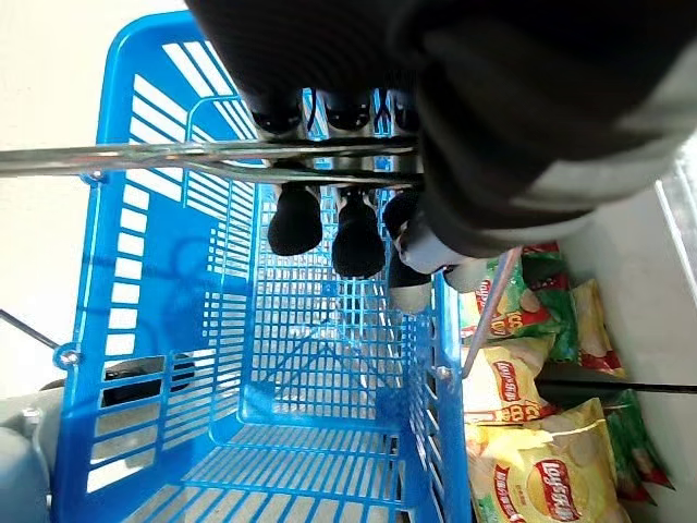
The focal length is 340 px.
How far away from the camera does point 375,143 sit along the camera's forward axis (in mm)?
106

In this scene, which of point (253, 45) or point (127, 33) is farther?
point (127, 33)

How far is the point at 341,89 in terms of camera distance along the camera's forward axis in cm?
7.8

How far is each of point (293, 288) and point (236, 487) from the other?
235 millimetres

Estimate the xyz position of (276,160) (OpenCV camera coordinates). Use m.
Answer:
(-0.026, -0.040, 0.112)

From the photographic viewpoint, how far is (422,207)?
0.09 m

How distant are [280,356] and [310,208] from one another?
358mm

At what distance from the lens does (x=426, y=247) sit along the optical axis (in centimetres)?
10.1

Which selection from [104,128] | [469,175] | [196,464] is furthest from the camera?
[196,464]

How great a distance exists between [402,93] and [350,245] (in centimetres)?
5.9

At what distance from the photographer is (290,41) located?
6.2cm

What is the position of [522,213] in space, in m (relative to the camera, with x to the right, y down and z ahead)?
(0.030, -0.012, 0.062)

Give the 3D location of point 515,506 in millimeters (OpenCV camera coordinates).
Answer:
(187, 264, 401)

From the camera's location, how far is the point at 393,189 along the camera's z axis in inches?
4.79

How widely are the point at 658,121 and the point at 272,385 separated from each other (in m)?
0.45

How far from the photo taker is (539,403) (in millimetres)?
435

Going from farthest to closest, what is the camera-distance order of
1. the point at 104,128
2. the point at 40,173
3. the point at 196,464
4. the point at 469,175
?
the point at 196,464 → the point at 104,128 → the point at 40,173 → the point at 469,175

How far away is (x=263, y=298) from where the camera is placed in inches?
17.97

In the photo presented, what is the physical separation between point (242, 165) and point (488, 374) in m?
0.43

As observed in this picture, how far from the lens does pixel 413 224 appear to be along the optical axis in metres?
0.10

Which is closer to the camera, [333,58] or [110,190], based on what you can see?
[333,58]

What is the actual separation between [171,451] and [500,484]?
1.204ft

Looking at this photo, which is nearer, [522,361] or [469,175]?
[469,175]
